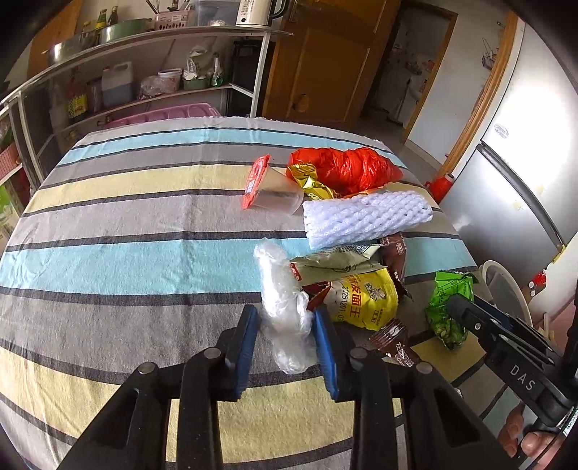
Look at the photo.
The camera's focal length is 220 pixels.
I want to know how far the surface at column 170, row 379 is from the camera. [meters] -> 0.065
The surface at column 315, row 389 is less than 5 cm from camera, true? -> no
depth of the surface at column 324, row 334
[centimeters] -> 9.1
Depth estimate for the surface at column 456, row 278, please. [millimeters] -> 132
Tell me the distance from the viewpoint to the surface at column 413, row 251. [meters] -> 0.196
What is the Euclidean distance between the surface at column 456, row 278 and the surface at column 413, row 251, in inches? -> 2.6
